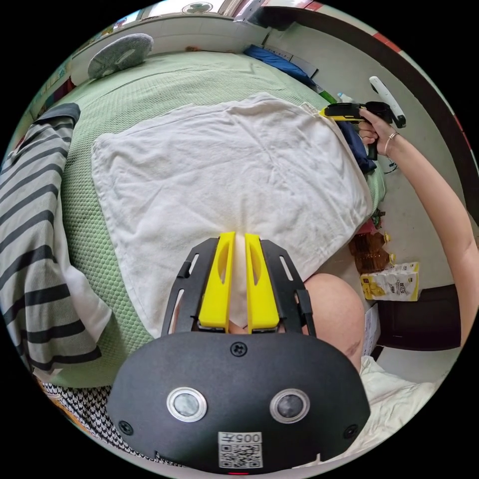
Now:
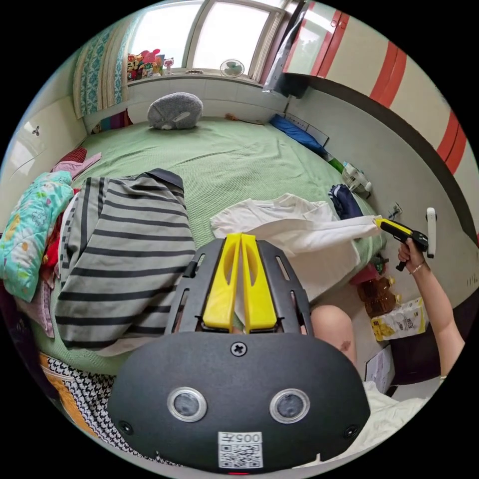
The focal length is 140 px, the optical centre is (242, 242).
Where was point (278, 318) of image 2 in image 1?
on the gripper
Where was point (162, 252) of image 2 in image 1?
out of view
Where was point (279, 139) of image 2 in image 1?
[254, 63]
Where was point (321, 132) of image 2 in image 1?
[308, 63]
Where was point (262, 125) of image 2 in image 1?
[233, 53]
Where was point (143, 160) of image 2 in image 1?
out of view
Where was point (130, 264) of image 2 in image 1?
out of view
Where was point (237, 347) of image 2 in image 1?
on the gripper
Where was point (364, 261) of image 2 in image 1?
[370, 210]
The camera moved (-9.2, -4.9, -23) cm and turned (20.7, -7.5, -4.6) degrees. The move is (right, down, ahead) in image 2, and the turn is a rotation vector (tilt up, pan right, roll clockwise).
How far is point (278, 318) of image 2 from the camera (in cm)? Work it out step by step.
Same point in image 1: it moves with the camera, so can't triangulate
Estimated depth ≈ 6.5 cm
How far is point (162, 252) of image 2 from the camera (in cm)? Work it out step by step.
Same point in image 1: out of view, so can't triangulate
Estimated depth ≈ 26.7 cm
